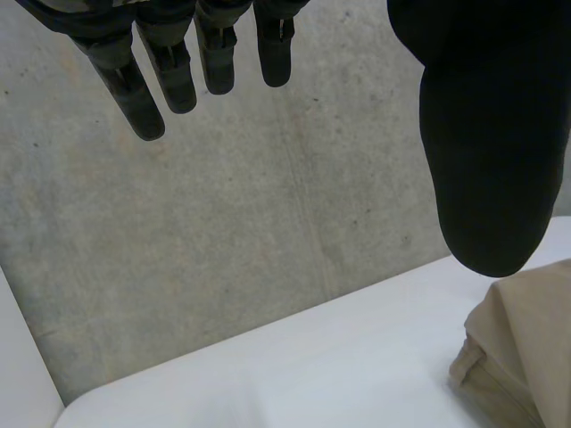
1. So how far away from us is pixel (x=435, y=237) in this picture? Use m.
0.82
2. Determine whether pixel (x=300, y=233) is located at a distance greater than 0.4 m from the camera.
yes
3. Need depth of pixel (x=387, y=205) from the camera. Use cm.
78
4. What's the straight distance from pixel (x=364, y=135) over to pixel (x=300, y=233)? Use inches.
10
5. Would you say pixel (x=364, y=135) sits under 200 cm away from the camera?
yes
